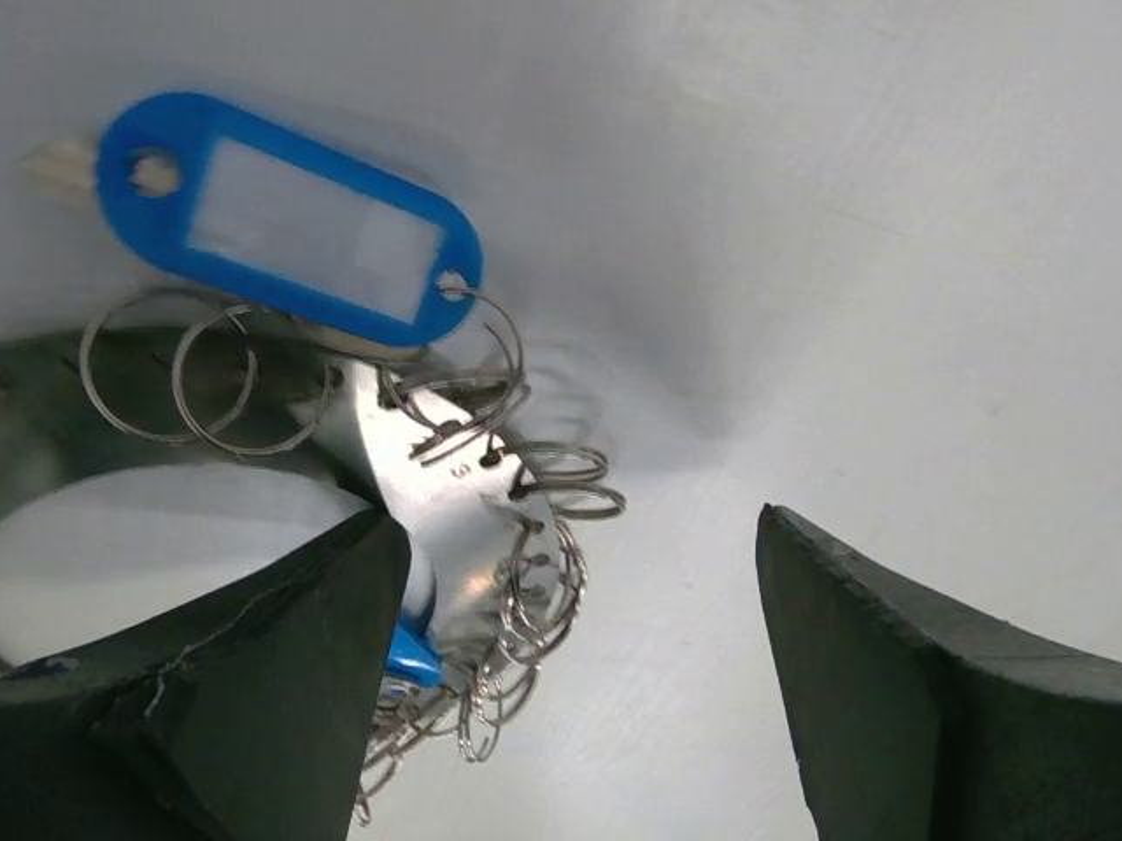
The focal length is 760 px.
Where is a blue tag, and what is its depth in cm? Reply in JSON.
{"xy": [286, 223], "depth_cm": 10.4}
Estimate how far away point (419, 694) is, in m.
0.188
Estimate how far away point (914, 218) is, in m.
0.137
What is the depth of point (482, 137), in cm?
10.8
